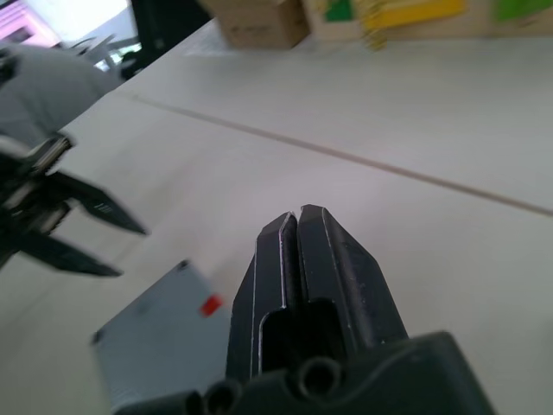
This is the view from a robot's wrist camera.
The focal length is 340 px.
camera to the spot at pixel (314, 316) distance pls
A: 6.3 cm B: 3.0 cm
A: 6.3 cm

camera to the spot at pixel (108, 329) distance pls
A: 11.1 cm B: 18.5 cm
B: 18.5 cm

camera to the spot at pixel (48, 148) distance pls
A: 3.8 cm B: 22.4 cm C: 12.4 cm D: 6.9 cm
B: 22.4 cm

